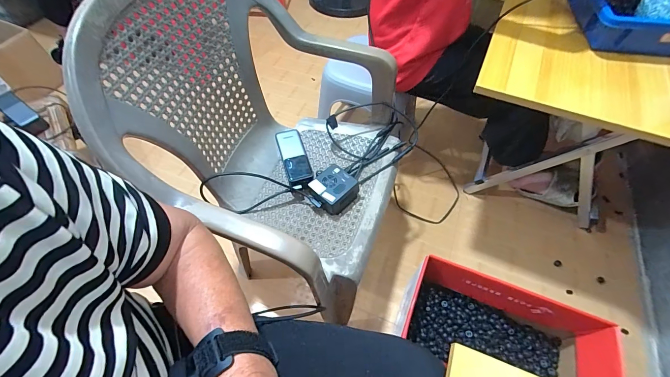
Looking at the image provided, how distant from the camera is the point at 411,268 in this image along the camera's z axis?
0.860 meters

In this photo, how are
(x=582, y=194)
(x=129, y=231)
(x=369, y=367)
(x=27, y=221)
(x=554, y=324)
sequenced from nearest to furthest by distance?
1. (x=27, y=221)
2. (x=129, y=231)
3. (x=369, y=367)
4. (x=554, y=324)
5. (x=582, y=194)

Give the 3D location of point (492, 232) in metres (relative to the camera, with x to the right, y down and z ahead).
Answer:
(0.485, 0.134, 0.933)

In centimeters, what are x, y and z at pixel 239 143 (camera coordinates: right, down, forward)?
(-20.7, -9.8, 65.7)

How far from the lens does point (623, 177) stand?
1050mm

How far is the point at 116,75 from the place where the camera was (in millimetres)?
396

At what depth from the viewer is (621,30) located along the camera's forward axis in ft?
1.739

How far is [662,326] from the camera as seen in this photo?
29.60 inches

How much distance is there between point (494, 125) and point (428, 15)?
0.373m

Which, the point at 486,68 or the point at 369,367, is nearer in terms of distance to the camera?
the point at 369,367

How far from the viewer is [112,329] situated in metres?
0.212

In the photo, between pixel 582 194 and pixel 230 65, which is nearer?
pixel 230 65

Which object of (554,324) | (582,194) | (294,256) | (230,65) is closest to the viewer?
(294,256)

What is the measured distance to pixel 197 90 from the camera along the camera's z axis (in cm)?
53.2

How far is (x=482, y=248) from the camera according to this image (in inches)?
35.55

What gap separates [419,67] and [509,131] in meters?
0.333

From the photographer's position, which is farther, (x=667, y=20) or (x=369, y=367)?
(x=667, y=20)

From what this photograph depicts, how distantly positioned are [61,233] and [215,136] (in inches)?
17.19

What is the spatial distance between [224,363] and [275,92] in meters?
1.218

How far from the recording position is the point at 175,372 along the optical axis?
26.4 cm

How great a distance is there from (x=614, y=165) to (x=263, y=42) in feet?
4.989

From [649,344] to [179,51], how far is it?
4.000ft

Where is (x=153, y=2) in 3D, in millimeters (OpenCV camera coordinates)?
(-264, -270, 440)
